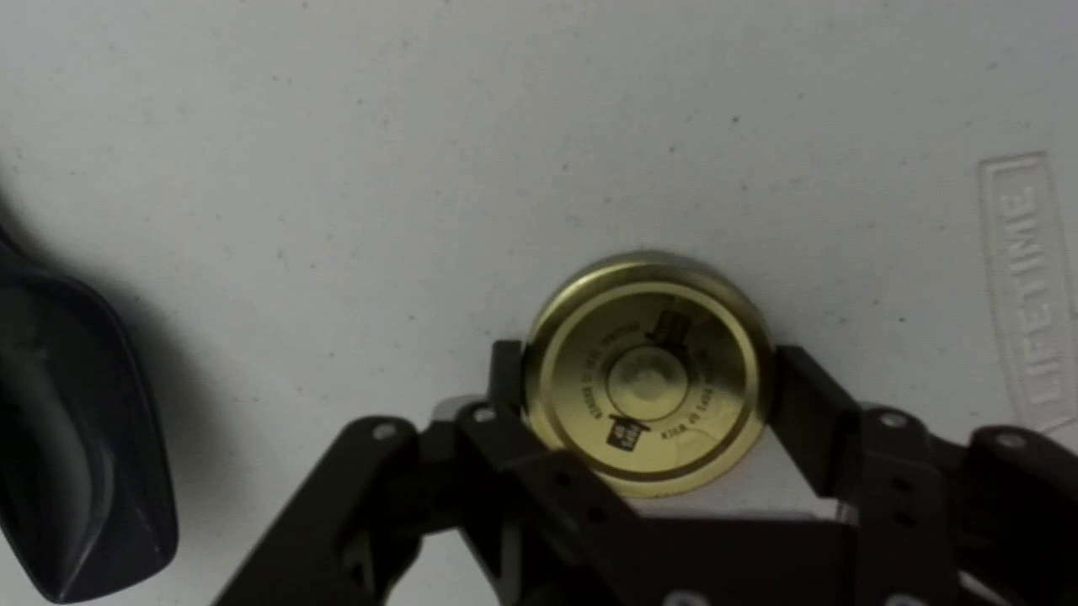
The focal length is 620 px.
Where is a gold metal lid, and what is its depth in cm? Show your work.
Position in the image: (649, 450)
Edges: (547, 301), (756, 442)
Size in the image = √((756 - 547)² + (442 - 301)²) = 252 px
True size ≈ 6.4 cm
Distance from the camera = focal length × true size / size in the image = 620 × 6.4 / 252 = 15.7 cm
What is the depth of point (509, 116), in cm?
14.9
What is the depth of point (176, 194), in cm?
15.9
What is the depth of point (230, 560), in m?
0.189
